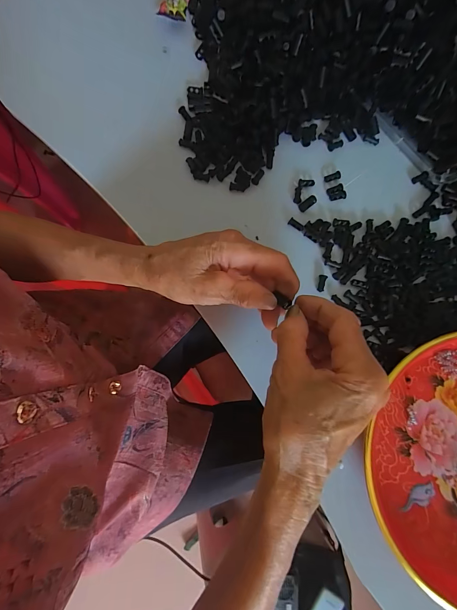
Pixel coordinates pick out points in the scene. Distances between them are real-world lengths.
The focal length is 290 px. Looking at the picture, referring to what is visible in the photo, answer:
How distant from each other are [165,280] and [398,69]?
0.31 meters

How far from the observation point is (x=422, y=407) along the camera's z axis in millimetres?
267

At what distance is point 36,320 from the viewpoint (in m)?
0.24

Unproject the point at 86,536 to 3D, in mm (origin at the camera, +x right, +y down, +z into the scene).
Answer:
(-97, 157, 199)

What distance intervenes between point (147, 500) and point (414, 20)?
1.946 ft

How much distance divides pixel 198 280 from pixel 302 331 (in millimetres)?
83

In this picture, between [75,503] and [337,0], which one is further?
[337,0]

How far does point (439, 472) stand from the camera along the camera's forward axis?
0.26 m

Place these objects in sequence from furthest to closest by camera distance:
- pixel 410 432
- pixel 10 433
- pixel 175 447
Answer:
1. pixel 175 447
2. pixel 410 432
3. pixel 10 433

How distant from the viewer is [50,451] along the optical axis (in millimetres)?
198

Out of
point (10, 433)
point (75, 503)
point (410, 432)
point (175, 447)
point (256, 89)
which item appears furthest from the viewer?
point (175, 447)

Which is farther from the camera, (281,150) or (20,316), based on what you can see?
(281,150)

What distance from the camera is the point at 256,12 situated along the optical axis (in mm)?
296

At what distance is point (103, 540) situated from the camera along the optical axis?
35.5cm

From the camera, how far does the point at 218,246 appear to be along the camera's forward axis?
0.713 ft

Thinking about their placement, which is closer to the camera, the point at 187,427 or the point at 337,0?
the point at 337,0

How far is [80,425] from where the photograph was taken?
0.23 metres

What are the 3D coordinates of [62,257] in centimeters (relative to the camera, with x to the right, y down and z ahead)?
(-15.4, -4.4, 27.1)

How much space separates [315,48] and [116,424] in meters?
0.44

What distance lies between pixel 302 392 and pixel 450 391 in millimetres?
189

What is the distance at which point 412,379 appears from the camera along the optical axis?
0.892 ft

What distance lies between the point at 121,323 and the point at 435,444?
1.250 feet

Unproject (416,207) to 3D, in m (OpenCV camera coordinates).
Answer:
(0.196, -0.102, 0.304)
